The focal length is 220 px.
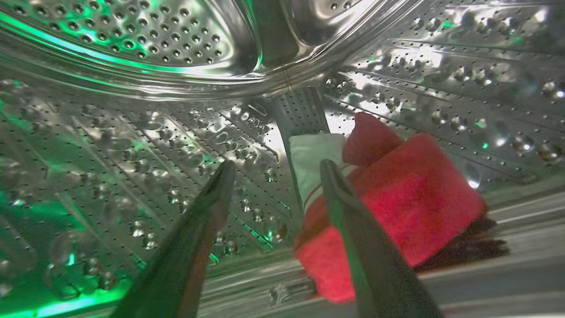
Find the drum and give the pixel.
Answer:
(132, 133)

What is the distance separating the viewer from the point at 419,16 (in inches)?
9.92

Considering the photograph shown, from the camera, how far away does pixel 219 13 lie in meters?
0.253

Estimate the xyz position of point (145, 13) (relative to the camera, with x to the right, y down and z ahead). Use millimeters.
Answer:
(-151, -156, 236)

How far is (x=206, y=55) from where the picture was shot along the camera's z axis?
0.942 feet

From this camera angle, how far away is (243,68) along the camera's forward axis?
30.9 centimetres

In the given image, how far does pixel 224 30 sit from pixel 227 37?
0.033 feet

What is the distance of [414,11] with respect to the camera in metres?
0.254

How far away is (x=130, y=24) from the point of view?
0.771ft

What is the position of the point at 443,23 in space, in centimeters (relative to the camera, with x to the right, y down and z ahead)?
(18.5, -14.8, 23.9)

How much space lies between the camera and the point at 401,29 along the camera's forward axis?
0.266 m

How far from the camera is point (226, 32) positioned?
0.887 feet
